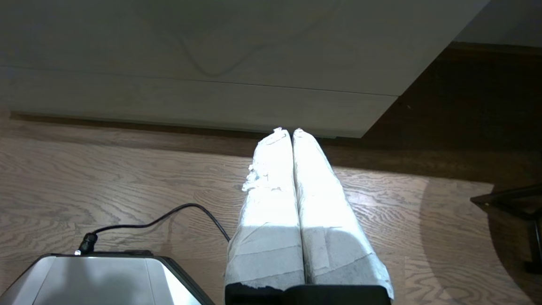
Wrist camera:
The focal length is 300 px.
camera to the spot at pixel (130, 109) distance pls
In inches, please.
Maybe 29.9 in.
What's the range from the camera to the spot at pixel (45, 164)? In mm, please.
It's roughly 893 mm from the lens.
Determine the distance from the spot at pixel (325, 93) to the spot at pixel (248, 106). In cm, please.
18.2 cm
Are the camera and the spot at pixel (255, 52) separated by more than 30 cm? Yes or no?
yes
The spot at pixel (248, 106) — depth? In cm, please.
Roughly 68.7 cm from the viewpoint.
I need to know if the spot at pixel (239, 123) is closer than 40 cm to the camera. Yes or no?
no
